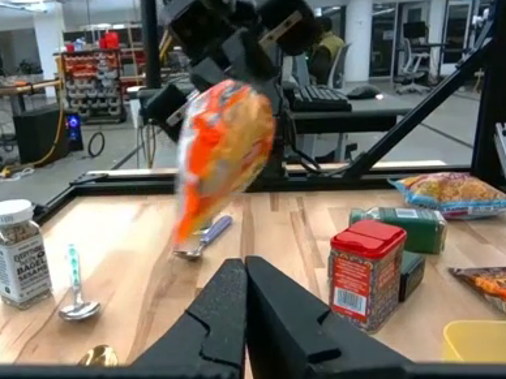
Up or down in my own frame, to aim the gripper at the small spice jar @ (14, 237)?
down
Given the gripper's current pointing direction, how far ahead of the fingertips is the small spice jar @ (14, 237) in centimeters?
29.1 centimeters
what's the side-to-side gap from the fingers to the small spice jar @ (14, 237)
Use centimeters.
left 20.2 centimeters
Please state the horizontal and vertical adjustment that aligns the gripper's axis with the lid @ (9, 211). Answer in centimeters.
left 20.5 centimeters and down 9.9 centimeters
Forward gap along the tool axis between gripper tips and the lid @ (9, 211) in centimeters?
29.6 centimeters
